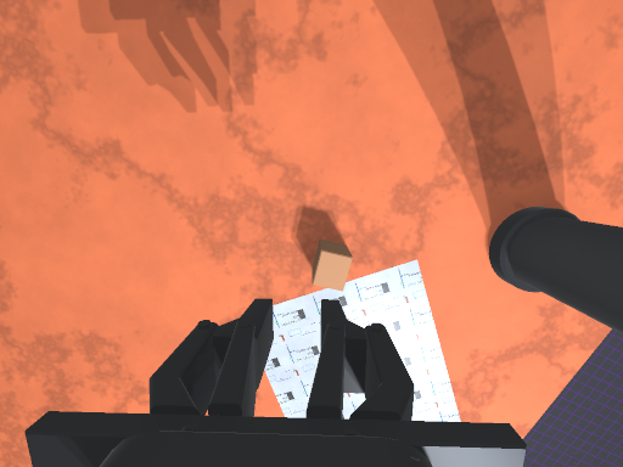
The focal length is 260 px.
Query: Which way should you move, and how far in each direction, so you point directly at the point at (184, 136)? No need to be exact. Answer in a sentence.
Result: Slide 124 millimetres to the left and 113 millimetres up.
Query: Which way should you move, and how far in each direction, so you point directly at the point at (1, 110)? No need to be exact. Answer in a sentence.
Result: Slide 301 millimetres to the left and 137 millimetres up.
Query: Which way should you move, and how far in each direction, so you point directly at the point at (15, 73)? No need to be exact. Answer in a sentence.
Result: Slide 280 millimetres to the left and 170 millimetres up.
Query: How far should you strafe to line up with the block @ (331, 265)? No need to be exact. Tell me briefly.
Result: Close to 22 millimetres to the right.
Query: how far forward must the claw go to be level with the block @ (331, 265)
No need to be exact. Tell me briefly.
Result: Roughly 116 millimetres.
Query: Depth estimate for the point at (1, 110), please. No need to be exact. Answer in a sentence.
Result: It's 256 millimetres away.
